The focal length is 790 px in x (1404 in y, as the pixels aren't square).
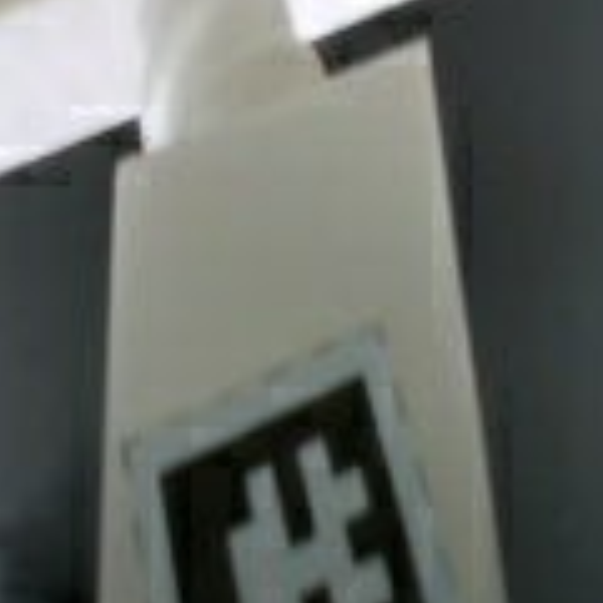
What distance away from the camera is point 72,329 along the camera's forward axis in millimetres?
222

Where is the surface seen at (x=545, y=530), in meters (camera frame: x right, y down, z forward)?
(0.092, 0.049, 0.311)

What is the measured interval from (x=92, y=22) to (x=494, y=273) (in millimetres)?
137

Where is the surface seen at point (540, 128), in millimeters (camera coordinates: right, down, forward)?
(62, -25, 212)

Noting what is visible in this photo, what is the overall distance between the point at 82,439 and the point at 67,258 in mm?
49

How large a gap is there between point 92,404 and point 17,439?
0.084ft

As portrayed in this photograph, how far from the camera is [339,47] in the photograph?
0.623 feet

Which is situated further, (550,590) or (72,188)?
(550,590)

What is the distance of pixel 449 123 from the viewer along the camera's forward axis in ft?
0.68

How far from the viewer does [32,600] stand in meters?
0.29

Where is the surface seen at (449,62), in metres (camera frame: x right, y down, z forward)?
(0.036, -0.033, 0.197)

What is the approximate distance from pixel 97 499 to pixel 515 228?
0.14 m

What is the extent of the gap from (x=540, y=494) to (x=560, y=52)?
0.12m

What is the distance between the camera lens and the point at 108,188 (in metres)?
0.20

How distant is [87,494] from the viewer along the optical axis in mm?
260

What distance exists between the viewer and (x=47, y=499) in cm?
25.9

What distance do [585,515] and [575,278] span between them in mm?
87

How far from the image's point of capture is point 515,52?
199mm

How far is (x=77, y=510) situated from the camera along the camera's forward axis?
26.4 centimetres
